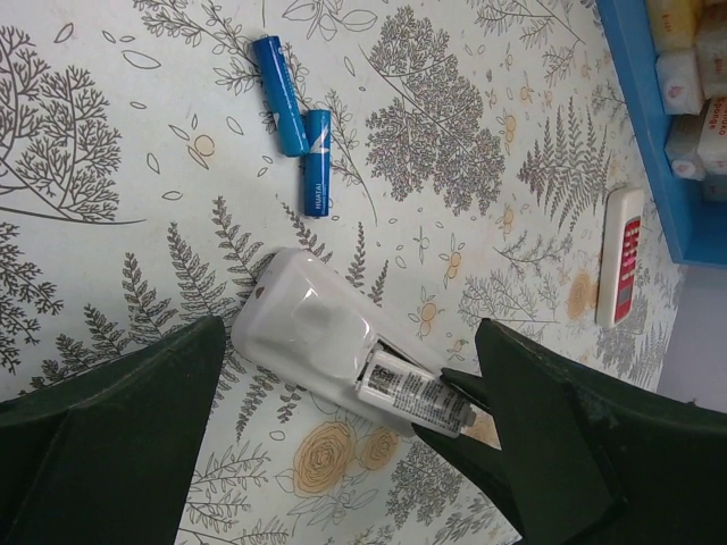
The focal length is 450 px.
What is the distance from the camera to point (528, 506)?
0.108 meters

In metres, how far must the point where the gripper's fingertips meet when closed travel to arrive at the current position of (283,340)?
0.036

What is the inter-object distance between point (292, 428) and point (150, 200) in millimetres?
120

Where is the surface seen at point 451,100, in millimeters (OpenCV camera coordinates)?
(53, -96, 241)

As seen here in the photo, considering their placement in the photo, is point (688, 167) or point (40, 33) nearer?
point (40, 33)

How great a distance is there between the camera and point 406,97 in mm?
218

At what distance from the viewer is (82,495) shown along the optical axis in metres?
0.074

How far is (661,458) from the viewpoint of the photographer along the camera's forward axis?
0.061 meters

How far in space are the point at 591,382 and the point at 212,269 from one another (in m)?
0.131

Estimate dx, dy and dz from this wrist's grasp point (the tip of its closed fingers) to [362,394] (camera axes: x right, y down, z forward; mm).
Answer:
(5, 35, 49)

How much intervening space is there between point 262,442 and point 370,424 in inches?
2.70

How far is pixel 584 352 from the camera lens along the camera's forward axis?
43.4 centimetres

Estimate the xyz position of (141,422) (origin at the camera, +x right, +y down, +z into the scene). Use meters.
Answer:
(-0.045, 0.031, 0.094)

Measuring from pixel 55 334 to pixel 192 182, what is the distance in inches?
2.61

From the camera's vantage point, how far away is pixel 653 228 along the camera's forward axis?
20.04 inches

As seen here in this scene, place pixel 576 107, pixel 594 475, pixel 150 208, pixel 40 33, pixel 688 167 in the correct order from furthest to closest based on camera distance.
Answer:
pixel 688 167 → pixel 576 107 → pixel 150 208 → pixel 40 33 → pixel 594 475

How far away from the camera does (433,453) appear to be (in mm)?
290

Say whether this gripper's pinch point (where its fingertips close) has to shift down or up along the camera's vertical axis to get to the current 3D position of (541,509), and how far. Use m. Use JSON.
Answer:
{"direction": "down", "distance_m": 0.035}

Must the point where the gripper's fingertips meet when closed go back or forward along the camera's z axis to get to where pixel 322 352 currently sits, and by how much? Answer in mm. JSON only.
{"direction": "forward", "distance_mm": 36}

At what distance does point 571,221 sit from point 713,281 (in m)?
0.475

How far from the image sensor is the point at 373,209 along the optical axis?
8.55 inches

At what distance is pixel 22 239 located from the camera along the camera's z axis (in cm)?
12.9

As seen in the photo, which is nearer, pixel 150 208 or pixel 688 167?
pixel 150 208

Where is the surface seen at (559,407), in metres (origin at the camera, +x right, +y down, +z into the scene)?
(0.042, 0.027, 0.091)

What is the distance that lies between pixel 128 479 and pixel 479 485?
0.503 feet

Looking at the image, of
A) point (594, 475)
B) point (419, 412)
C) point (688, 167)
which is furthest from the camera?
point (688, 167)

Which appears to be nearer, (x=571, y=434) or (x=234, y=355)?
(x=571, y=434)
